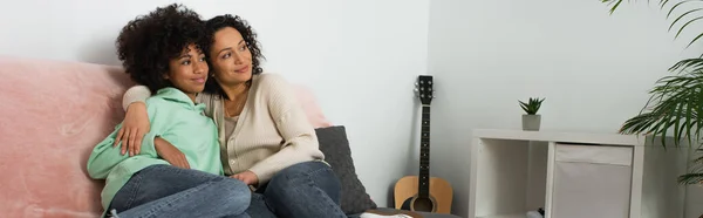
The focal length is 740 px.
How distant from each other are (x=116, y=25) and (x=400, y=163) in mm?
1566

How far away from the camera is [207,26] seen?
1.94 metres

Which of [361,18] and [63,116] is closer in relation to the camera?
[63,116]

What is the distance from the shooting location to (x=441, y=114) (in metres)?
3.31

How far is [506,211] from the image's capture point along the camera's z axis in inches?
114

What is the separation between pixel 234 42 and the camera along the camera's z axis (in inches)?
78.4

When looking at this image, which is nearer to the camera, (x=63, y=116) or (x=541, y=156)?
(x=63, y=116)

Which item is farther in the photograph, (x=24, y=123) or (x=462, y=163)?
(x=462, y=163)

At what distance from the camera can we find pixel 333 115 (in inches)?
113

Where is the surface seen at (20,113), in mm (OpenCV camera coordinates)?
(-707, 9, 1574)

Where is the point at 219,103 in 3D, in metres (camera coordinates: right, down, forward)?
(-0.37, -0.01, 2.05)

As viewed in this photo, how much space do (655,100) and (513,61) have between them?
0.61m

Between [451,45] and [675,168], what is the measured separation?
109 cm

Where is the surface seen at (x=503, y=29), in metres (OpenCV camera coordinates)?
(0.63, -0.33, 3.08)

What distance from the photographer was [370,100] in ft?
10.1

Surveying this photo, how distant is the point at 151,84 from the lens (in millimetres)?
1865

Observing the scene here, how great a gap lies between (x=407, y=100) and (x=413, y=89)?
2.3 inches

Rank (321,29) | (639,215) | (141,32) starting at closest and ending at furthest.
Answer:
(141,32)
(639,215)
(321,29)

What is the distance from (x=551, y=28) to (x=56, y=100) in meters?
1.96

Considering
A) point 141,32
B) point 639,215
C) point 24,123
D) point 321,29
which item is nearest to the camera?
point 24,123

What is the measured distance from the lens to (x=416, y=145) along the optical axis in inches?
133

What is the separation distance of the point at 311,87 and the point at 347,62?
0.26m

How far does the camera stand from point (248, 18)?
2484mm
